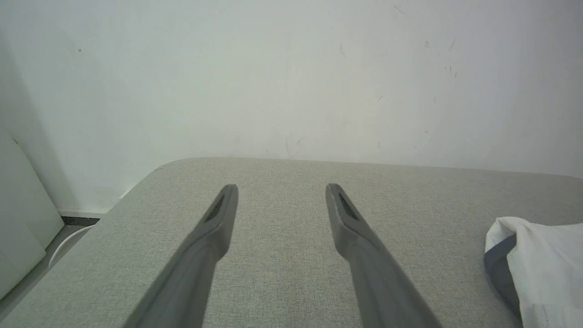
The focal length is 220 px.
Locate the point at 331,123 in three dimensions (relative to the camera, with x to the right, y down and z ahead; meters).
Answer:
(0.118, -0.096, 0.615)

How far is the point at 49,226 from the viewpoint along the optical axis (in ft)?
2.260

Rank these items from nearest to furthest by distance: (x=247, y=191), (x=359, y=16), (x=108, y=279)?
(x=108, y=279)
(x=247, y=191)
(x=359, y=16)

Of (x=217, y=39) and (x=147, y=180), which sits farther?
(x=217, y=39)

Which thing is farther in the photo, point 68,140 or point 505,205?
point 68,140

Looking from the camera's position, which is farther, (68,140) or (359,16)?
(68,140)

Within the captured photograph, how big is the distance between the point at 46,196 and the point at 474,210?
3.660 ft

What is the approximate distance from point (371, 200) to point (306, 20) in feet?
1.363

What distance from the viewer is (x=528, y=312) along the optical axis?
0.578 ft

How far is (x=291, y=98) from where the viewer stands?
0.583 metres

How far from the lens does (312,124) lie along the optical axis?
0.616 m

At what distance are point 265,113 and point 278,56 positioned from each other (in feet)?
0.477

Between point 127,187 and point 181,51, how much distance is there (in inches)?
19.03

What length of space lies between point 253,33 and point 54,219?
2.885ft

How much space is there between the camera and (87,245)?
0.274 metres

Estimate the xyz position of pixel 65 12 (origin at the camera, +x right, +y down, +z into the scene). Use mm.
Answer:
(-500, -330, 472)

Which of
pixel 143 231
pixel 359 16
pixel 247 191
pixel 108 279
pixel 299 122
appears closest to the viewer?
pixel 108 279

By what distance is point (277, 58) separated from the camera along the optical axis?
0.537 m

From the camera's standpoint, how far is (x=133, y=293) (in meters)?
0.218

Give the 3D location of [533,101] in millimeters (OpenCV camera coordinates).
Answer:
(691, -161, 591)

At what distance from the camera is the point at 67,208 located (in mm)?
759

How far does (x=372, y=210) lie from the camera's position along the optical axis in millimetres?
316

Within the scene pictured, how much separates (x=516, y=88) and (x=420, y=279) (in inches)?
26.57
